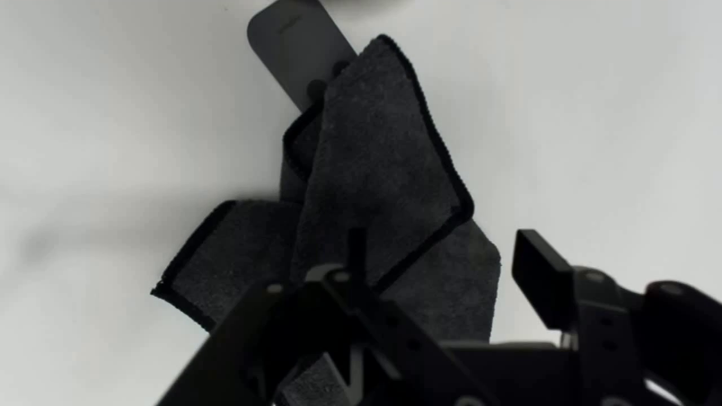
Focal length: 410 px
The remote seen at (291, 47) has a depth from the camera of 22.5 centimetres.
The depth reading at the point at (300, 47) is 22.6 centimetres.
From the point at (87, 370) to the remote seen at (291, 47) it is 19.1 centimetres.
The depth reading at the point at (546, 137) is 29.6 centimetres.
